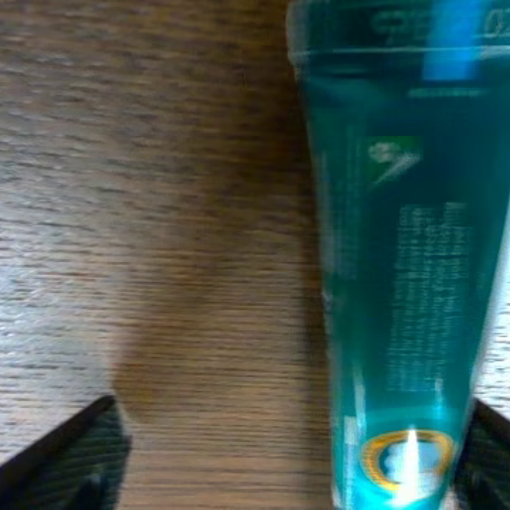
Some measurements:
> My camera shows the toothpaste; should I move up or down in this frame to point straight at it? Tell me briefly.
Up, in the camera frame.
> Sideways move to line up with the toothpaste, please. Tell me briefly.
About 0.7in right, I think.
